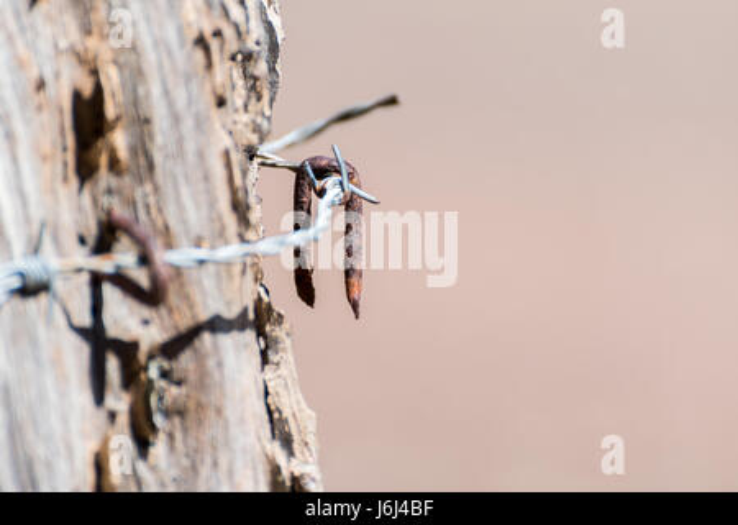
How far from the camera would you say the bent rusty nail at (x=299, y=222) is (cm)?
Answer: Approximately 36.3 cm.
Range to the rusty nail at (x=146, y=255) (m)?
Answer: Approximately 0.283 m.
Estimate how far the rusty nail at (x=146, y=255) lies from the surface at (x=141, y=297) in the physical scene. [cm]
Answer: Approximately 1.1 cm.
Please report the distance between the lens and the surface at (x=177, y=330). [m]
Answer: Approximately 0.298 m.
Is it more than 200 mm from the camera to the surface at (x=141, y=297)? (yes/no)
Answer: Yes.
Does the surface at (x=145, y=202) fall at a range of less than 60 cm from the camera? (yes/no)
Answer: Yes.
